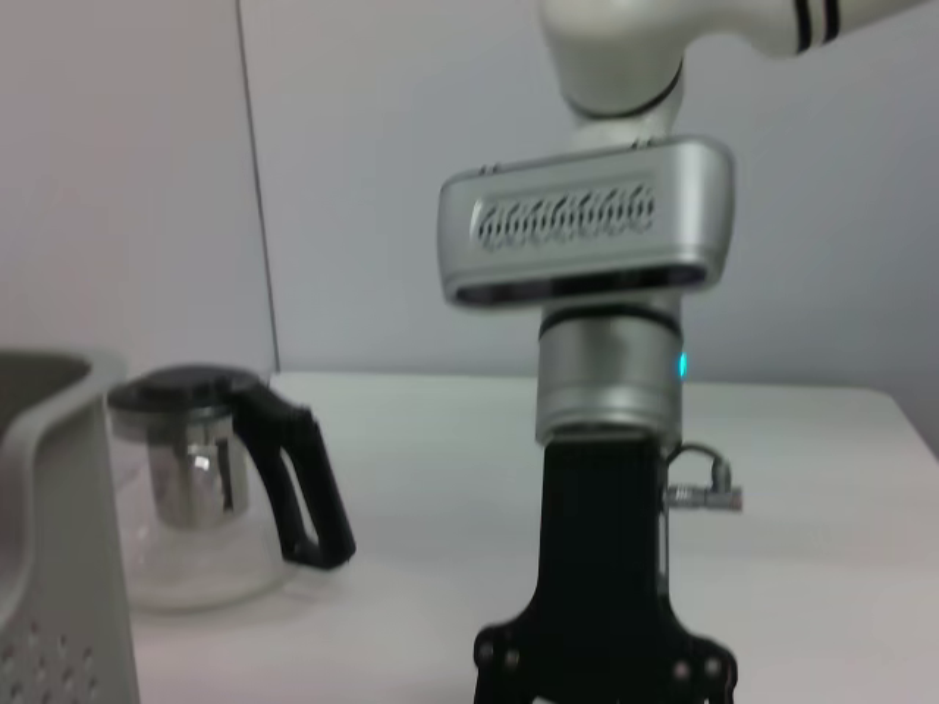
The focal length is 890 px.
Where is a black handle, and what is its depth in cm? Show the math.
Pixel: (272, 426)
Edge pixels: (258, 382), (331, 568)
Size in pixels = sqrt((331 - 258)**2 + (568 - 382)**2) = 200 px
Physical size ~ 10.6 cm
Distance from the camera = focal length * physical size / size in pixels = 890 * 10.6 / 200 = 47.2 cm
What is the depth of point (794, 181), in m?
0.778
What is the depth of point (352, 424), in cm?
74.6
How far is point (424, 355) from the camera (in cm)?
87.9
